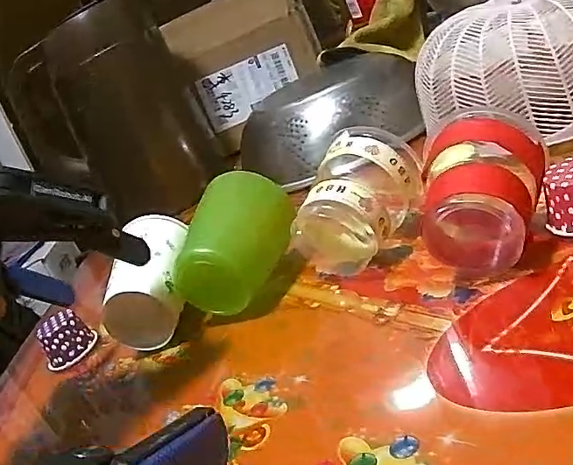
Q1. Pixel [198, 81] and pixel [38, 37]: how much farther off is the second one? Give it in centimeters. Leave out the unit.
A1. 45.9

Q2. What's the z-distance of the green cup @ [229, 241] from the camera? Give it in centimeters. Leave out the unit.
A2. 40.6

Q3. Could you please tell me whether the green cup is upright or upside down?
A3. Upside down

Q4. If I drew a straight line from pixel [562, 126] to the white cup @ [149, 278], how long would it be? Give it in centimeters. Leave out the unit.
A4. 29.5

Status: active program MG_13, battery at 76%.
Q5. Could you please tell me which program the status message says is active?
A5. MG_13

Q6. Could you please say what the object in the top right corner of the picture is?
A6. It is a white, basket-like object with an open lattice of slats.

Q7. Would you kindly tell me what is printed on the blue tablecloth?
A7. The table covering is orange, not blue; it has colourful festive designs.

